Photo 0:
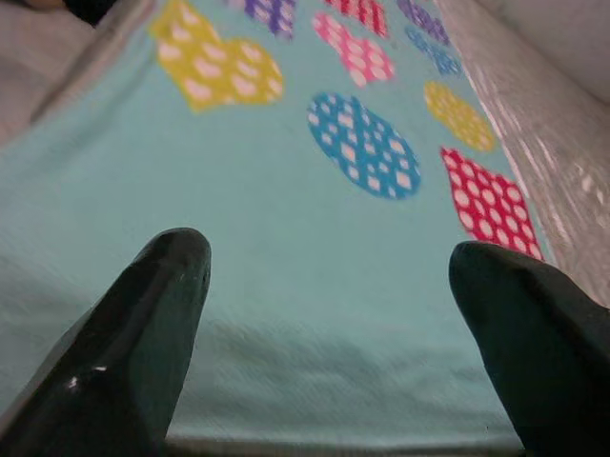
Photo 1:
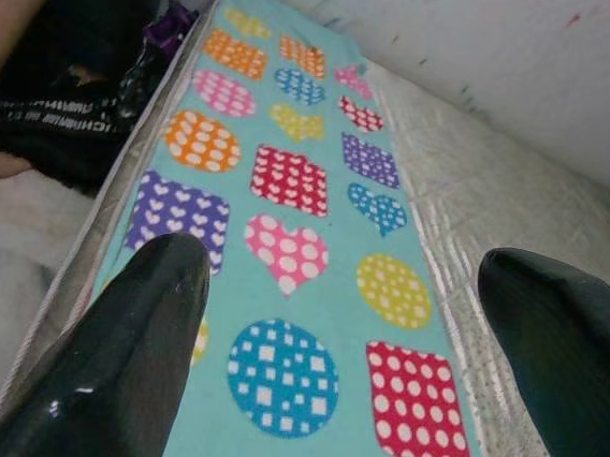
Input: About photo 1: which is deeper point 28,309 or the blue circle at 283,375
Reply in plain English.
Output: Looking at point 28,309 and the blue circle at 283,375, the one further back is point 28,309.
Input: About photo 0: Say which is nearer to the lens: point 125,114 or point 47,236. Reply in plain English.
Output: Between point 47,236 and point 125,114, the nearer to the camera turns out to be point 47,236.
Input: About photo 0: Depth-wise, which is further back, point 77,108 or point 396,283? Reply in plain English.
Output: Between point 77,108 and point 396,283, the more distant from the lens is point 396,283.
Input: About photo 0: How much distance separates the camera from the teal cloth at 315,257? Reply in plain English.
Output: Along the camera's viewing axis, the teal cloth at 315,257 is 24.7 centimetres out.
